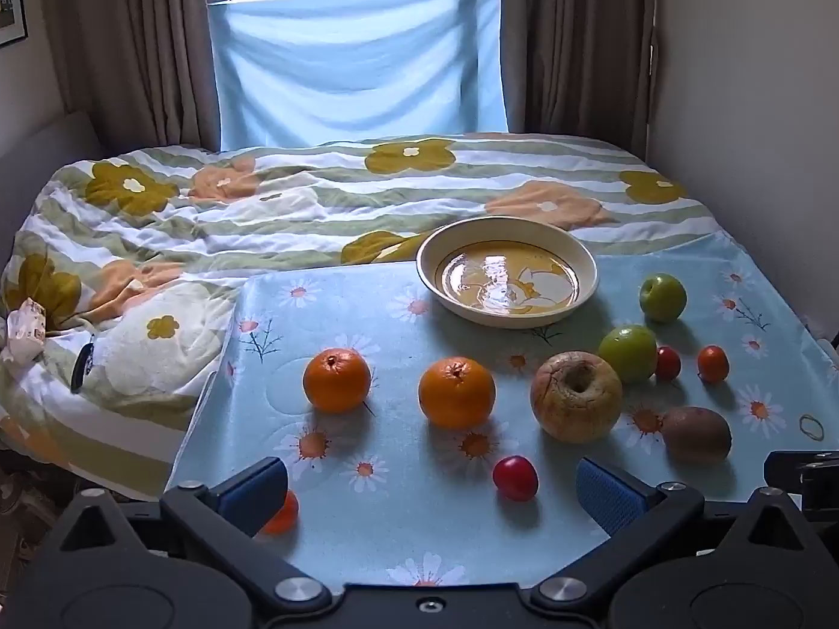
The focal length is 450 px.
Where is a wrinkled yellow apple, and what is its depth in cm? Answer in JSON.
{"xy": [576, 396], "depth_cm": 31.1}
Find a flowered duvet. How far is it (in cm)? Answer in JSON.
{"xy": [197, 224], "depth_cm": 103.1}
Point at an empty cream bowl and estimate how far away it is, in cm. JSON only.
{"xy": [508, 270], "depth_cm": 50.3}
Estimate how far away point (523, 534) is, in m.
0.295
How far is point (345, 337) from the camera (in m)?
0.446
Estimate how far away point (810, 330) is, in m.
0.763
